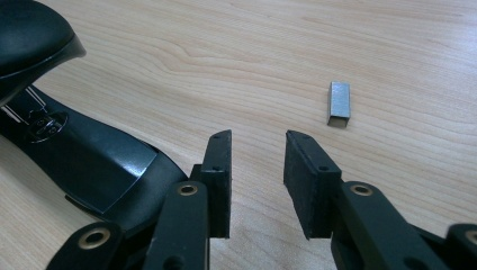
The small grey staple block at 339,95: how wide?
1.3cm.
